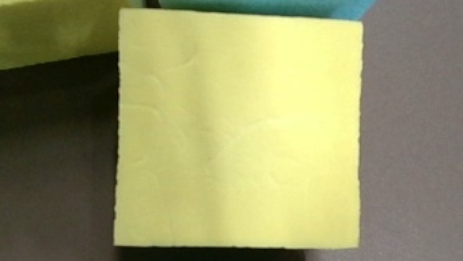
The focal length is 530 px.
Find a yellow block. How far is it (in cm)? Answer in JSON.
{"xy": [239, 105], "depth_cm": 13.3}
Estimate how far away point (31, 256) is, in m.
0.19
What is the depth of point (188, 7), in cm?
13.9
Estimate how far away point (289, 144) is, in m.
0.13
